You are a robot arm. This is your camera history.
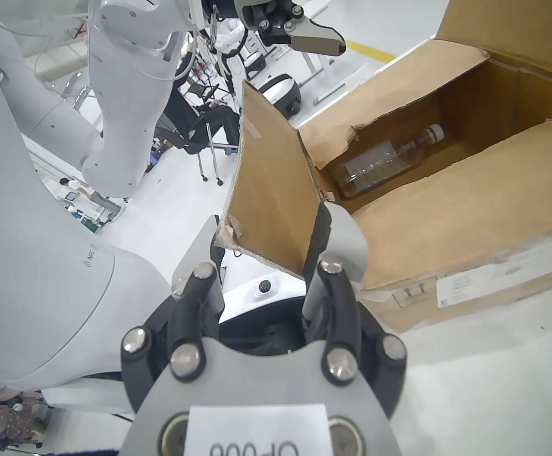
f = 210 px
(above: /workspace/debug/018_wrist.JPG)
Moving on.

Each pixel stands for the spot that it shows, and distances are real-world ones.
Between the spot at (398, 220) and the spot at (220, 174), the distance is 238.6 cm.
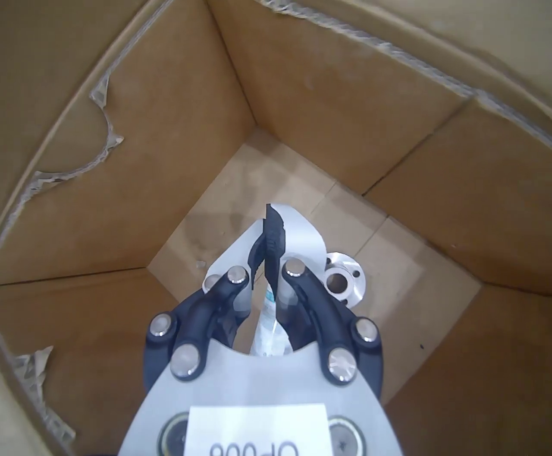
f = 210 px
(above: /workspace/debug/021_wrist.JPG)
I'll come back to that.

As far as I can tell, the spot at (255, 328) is 22.1 cm from the camera.
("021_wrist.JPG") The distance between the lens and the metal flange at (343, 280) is 20.7 cm.
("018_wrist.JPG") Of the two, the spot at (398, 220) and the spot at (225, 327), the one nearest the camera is the spot at (398, 220).
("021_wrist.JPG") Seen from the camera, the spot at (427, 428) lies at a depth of 14.2 cm.
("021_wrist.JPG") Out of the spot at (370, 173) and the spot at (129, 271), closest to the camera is the spot at (370, 173).
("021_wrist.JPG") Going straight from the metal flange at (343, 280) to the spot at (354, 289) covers 1.3 cm.
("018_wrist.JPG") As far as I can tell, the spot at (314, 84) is 225.5 cm from the camera.
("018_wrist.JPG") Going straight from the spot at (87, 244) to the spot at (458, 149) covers 57.6 cm.
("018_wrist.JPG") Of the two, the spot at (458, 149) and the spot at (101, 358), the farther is the spot at (458, 149).
